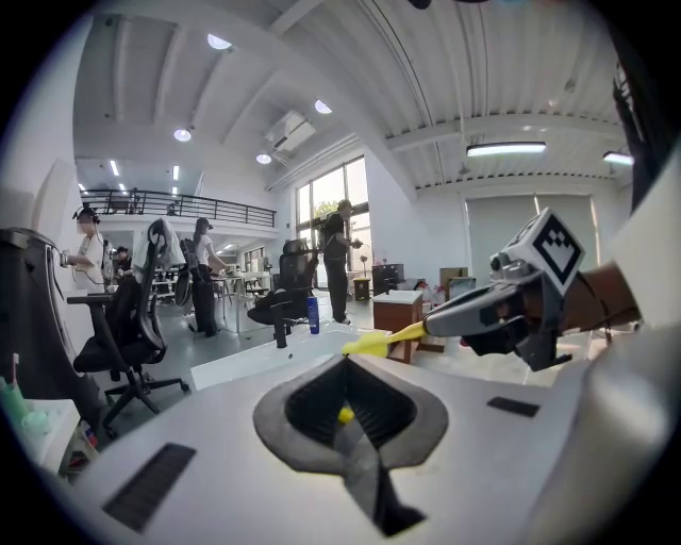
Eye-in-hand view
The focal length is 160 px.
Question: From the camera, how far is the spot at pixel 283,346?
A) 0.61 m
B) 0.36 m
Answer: A) 0.61 m

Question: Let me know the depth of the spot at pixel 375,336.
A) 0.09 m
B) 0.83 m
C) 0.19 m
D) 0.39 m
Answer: C) 0.19 m

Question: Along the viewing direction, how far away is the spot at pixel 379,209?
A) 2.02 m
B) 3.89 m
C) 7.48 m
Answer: B) 3.89 m

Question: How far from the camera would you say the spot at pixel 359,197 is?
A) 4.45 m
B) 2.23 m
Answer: A) 4.45 m

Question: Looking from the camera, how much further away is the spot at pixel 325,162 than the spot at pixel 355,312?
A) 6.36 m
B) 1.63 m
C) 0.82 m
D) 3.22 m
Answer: B) 1.63 m

